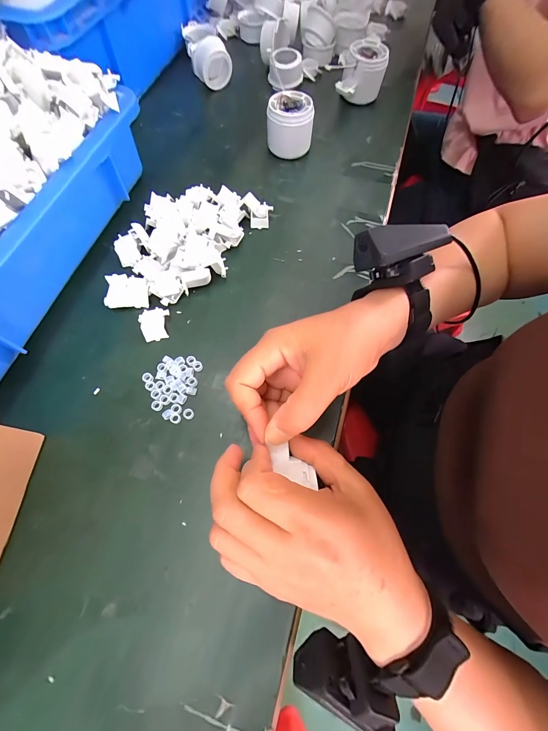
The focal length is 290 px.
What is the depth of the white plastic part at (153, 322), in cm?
29.5
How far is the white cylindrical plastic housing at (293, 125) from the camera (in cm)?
38.5
